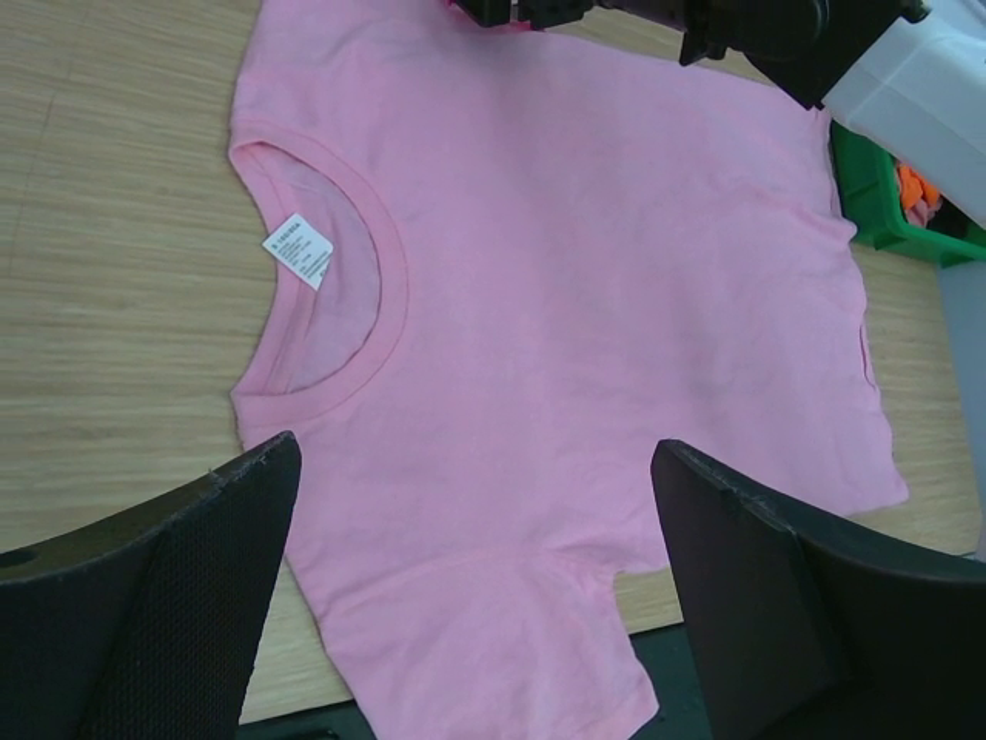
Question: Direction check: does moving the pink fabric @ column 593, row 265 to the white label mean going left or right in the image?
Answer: left

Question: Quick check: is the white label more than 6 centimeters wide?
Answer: nope

